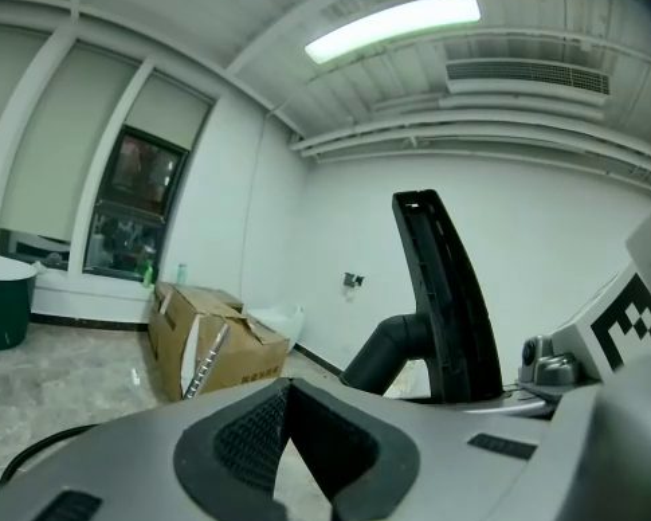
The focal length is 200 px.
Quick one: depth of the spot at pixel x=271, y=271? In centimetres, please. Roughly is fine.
Depth: 250 cm.
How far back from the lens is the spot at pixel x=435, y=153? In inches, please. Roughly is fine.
I'd estimate 77 in.
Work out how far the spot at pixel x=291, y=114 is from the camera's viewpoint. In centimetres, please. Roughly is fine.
I'd say 219 cm.
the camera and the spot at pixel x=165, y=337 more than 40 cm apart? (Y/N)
Y
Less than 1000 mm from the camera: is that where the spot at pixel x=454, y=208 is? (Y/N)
N
